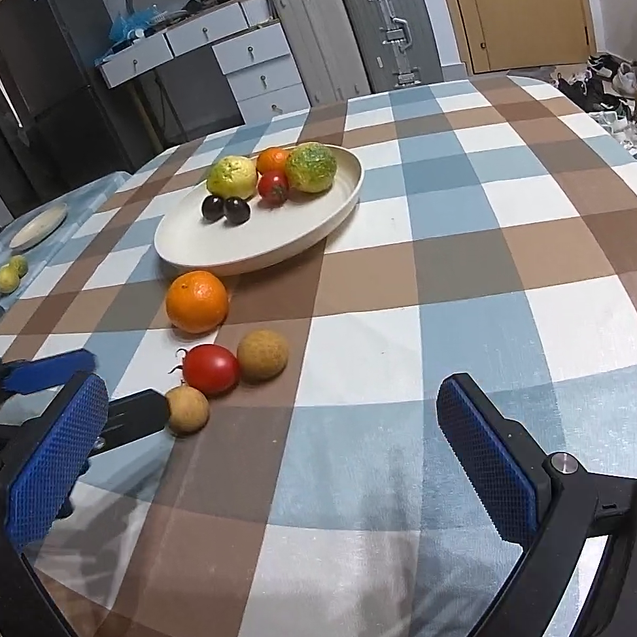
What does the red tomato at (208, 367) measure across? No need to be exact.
Edge to edge, the red tomato at (208, 367) spans 3 centimeters.
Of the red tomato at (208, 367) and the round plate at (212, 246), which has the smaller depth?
Comparing how far the red tomato at (208, 367) and the round plate at (212, 246) are from the camera, the nearer is the red tomato.
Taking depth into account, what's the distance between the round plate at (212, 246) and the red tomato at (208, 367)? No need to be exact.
The vector from the round plate at (212, 246) to the red tomato at (208, 367) has a length of 17 centimeters.
